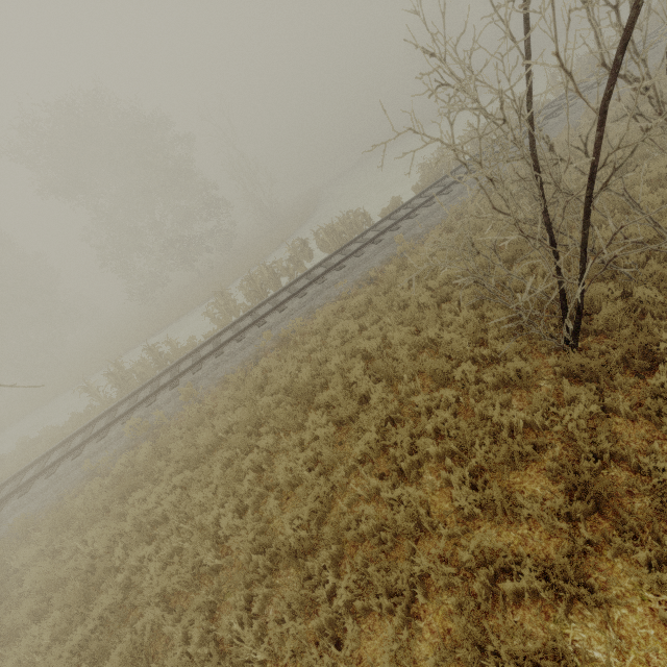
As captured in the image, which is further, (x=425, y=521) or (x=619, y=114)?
(x=619, y=114)

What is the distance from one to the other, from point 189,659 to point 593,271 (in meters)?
9.47

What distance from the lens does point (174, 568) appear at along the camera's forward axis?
585cm

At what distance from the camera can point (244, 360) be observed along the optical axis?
38.5ft

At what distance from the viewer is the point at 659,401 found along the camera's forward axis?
4352 mm

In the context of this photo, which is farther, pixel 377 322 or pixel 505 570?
pixel 377 322

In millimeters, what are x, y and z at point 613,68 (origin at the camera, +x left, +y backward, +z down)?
(-2532, -3018, -2400)

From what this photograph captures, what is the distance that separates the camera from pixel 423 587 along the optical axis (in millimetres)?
4195

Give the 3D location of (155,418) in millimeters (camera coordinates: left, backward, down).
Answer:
(5661, -10625, 2706)

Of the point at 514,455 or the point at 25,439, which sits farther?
the point at 25,439

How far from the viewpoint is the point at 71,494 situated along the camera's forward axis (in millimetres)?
10414

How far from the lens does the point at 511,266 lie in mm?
9039

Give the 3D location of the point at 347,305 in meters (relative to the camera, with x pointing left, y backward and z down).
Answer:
(-0.46, -11.01, -0.91)

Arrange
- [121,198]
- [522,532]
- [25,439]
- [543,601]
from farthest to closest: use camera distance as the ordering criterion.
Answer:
[121,198]
[25,439]
[522,532]
[543,601]

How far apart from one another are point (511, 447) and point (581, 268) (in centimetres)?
267

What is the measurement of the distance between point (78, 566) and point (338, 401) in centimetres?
715

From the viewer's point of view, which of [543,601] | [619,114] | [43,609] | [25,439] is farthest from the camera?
[25,439]

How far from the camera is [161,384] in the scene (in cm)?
1352

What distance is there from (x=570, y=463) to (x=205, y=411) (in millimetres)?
9405

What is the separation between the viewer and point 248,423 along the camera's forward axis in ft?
27.8

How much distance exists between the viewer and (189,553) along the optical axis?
6.13m
